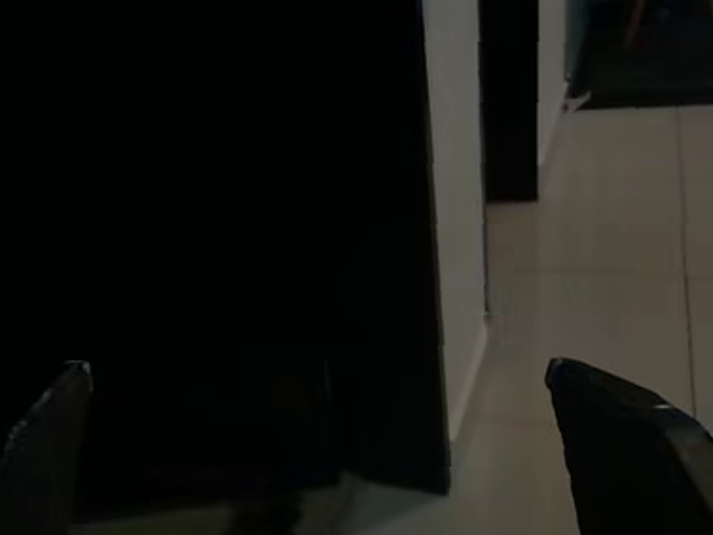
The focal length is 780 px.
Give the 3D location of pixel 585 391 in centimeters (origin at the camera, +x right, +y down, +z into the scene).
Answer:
(2.9, 1.6, 10.2)

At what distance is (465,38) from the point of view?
1.091m

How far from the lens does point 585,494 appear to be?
4.01 inches

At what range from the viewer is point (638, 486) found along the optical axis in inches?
3.46

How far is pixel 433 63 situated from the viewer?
0.924m

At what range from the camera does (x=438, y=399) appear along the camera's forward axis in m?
1.091

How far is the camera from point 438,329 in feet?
3.408

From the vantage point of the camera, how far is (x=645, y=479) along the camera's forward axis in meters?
0.086

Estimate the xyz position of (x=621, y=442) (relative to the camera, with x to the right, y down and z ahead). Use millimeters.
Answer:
(30, 20, 92)

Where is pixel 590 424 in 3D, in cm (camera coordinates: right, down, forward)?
(2.9, 2.0, 10.0)

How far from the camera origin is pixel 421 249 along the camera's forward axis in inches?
38.52

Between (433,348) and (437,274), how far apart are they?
0.106m

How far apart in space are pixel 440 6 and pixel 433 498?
0.692m

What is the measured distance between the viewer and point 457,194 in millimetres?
1113
